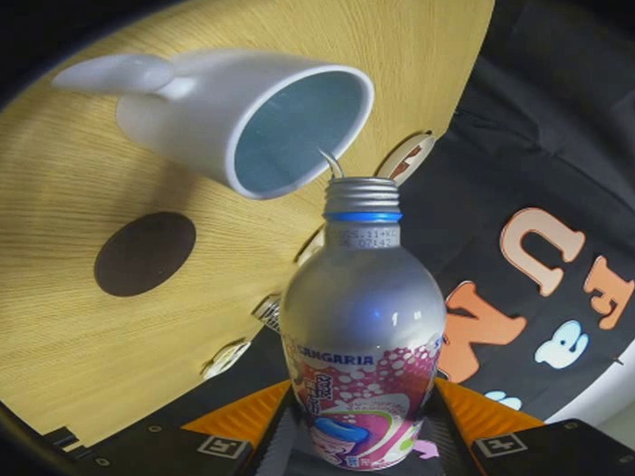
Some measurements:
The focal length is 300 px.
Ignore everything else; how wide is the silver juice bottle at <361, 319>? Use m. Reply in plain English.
The silver juice bottle at <361, 319> is roughly 0.059 m across.

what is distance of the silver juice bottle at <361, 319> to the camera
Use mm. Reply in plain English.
The distance between the lens and the silver juice bottle at <361, 319> is 90 mm.

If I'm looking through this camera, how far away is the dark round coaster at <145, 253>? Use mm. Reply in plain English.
From the viewpoint of this photo, the dark round coaster at <145, 253> is 215 mm away.

